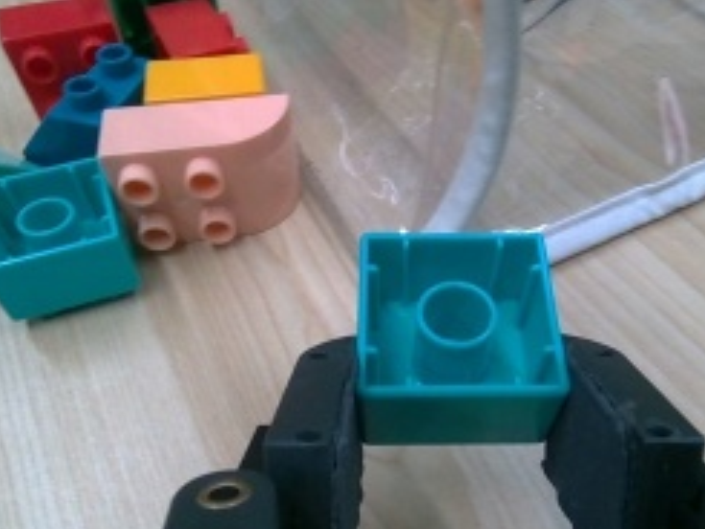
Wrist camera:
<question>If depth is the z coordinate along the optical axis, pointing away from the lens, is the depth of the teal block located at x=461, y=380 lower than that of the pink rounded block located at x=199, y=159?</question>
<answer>Yes</answer>
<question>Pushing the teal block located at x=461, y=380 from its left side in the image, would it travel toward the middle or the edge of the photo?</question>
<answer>The edge</answer>
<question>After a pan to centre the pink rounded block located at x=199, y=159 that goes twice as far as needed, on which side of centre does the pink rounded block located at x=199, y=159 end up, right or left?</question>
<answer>Right</answer>
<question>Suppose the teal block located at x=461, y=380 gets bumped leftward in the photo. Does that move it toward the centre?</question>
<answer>Yes</answer>
